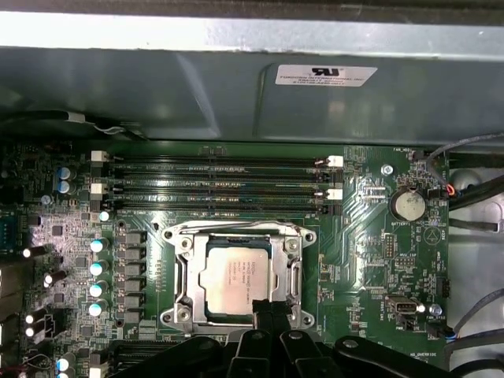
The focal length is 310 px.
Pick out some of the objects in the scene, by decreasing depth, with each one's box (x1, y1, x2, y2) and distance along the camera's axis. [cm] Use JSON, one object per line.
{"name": "black cable", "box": [449, 218, 498, 232], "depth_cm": 22.7}
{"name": "green motherboard", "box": [0, 141, 449, 376], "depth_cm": 21.0}
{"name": "black memory slot", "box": [114, 171, 332, 183], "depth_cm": 20.7}
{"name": "silver computer processor", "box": [160, 220, 317, 334], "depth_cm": 20.1}
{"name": "cylindrical capacitor", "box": [25, 307, 48, 324], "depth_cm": 20.0}
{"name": "cylindrical capacitor", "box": [57, 167, 76, 180], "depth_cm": 20.0}
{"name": "cylindrical capacitor", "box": [57, 180, 76, 195], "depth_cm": 19.9}
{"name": "cylindrical capacitor", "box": [91, 238, 109, 253], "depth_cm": 19.9}
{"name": "cylindrical capacitor", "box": [89, 260, 109, 276], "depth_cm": 19.9}
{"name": "cylindrical capacitor", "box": [89, 280, 109, 298], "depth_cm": 19.9}
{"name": "cylindrical capacitor", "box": [88, 299, 108, 317], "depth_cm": 19.8}
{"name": "cylindrical capacitor", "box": [56, 352, 76, 372], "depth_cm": 19.8}
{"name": "cylindrical capacitor", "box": [25, 320, 45, 337], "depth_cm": 19.7}
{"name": "black cable", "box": [426, 132, 504, 187], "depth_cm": 19.7}
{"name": "cylindrical capacitor", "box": [22, 246, 47, 258], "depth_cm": 19.5}
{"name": "cylindrical capacitor", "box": [44, 270, 67, 285], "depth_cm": 19.4}
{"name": "black cable", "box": [443, 328, 504, 369], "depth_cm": 18.6}
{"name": "black cable", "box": [453, 288, 504, 334], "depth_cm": 16.3}

